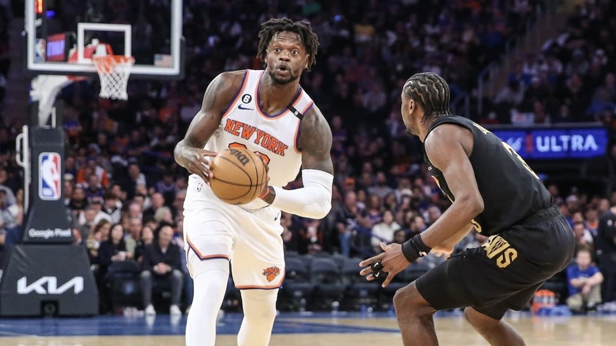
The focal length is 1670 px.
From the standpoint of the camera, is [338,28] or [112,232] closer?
[112,232]

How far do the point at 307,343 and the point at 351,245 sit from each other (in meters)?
9.40

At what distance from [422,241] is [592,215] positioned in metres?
18.3

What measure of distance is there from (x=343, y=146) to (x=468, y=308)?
77.3 ft

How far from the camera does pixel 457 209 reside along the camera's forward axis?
8.64 meters

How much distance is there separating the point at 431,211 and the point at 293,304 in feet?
11.9

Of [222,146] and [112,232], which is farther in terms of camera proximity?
[112,232]

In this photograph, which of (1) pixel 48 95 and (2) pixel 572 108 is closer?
(1) pixel 48 95

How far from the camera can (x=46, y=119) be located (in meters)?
21.2

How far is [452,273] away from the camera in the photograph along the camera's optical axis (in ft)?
29.9

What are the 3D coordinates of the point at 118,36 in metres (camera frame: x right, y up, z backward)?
(-2.34, 1.69, -20.57)

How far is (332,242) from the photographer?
25.4 meters

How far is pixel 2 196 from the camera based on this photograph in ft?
77.5

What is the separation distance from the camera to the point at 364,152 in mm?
32859

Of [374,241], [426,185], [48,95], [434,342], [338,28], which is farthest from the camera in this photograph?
[338,28]

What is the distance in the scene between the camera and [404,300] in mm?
9253

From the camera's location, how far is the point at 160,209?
23.7 m

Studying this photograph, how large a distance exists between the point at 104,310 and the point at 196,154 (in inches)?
499

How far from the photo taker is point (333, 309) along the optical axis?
954 inches

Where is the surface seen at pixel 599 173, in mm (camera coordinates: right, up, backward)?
(5503, -17, -31465)

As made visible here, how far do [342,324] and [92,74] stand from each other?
4269 mm

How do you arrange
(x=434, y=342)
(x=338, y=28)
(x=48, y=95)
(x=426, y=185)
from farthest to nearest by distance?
(x=338, y=28), (x=426, y=185), (x=48, y=95), (x=434, y=342)

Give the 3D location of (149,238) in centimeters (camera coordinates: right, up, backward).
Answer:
(-211, -88, -2223)
